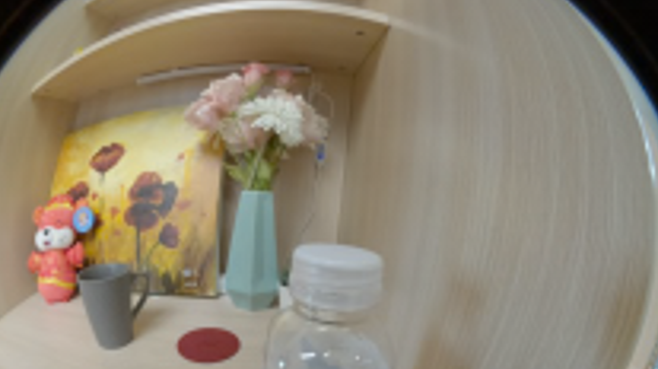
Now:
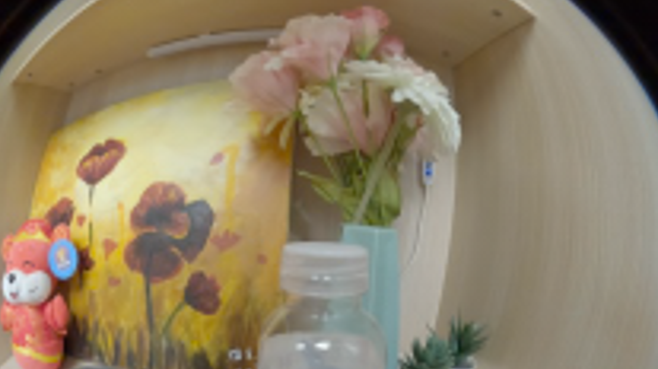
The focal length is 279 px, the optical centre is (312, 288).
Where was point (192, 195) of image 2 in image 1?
[165, 179]
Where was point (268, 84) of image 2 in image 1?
[203, 117]
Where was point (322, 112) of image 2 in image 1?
[230, 131]
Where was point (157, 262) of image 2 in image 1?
[144, 219]
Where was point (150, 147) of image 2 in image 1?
[141, 150]
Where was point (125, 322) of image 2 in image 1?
[122, 257]
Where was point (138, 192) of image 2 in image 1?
[133, 177]
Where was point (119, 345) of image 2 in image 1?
hidden
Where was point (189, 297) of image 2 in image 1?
[161, 239]
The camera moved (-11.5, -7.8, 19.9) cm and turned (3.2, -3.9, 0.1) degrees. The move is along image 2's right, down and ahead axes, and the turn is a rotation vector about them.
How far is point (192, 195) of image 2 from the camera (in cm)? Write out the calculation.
In image 1: (165, 179)
Lens distortion: too large to triangulate
Depth by eye ≈ 29.1 cm
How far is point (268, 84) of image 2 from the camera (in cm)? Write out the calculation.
In image 1: (203, 117)
Lens distortion: too large to triangulate
Depth by eye ≈ 19.2 cm
